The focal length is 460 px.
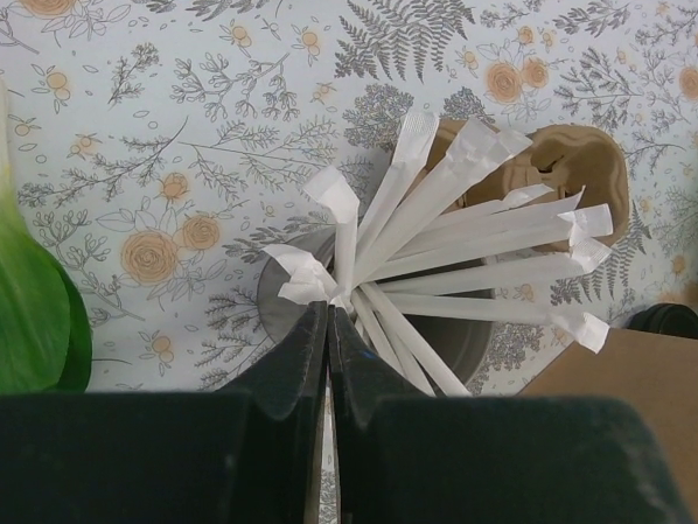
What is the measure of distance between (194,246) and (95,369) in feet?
0.37

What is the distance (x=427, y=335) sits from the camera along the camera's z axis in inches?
11.43

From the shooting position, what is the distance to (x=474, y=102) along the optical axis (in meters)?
0.43

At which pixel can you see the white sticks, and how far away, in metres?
[469, 244], 0.239 metres

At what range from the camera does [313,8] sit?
380 mm

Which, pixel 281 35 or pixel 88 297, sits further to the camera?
pixel 281 35

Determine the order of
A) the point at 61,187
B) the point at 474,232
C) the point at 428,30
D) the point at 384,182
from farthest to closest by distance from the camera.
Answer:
the point at 428,30 → the point at 61,187 → the point at 474,232 → the point at 384,182

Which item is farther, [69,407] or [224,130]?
[224,130]

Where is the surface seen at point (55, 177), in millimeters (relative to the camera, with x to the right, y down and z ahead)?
(-207, -59, 312)

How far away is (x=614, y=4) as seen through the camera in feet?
1.63

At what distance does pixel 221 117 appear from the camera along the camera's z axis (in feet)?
1.16

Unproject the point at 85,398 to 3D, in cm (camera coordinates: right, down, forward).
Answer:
(-1.9, 1.0, 3.3)

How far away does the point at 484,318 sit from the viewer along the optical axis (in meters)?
0.25

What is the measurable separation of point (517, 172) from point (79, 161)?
33.1 cm

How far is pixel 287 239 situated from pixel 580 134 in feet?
0.86

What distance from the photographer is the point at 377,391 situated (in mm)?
80

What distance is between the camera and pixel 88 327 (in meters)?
0.29

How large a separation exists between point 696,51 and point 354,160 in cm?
45.1
